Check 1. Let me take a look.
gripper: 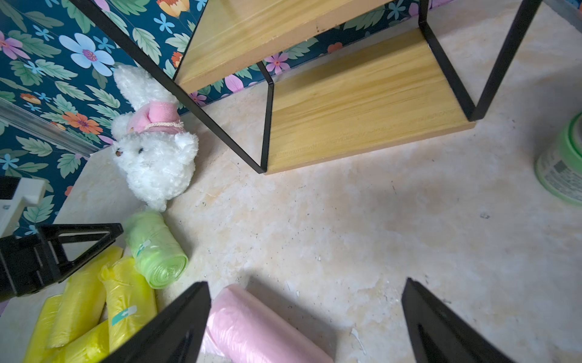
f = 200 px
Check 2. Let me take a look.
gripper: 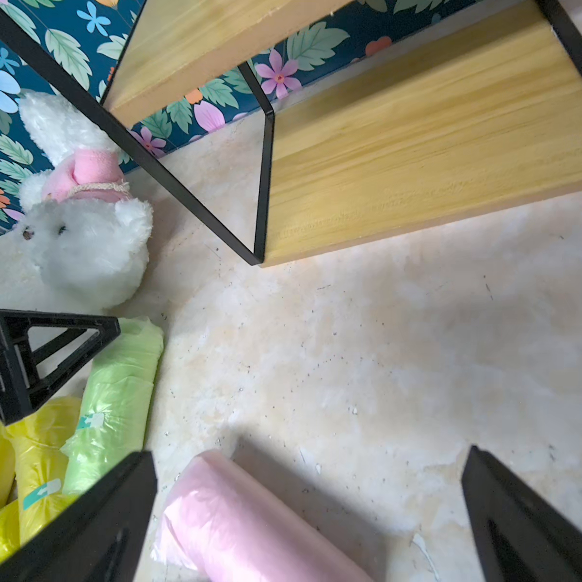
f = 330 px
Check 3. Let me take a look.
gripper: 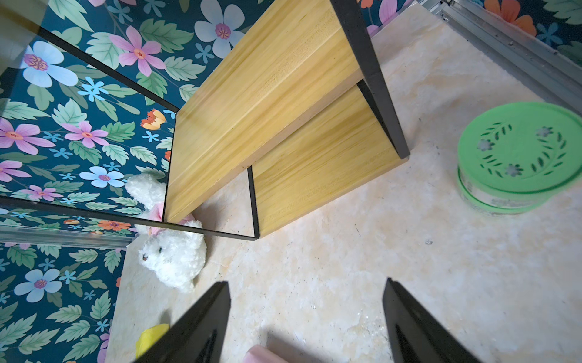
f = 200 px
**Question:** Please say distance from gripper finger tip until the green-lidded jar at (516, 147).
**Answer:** Estimated at 17.5 centimeters.

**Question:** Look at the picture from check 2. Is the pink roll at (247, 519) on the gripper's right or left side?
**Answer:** Easy: left.

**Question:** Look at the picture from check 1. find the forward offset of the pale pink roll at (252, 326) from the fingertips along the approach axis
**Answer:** It's 5.5 centimeters.

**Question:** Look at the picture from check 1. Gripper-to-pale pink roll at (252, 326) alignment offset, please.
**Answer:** 5.2 centimeters left and 12.4 centimeters down in the tool frame.

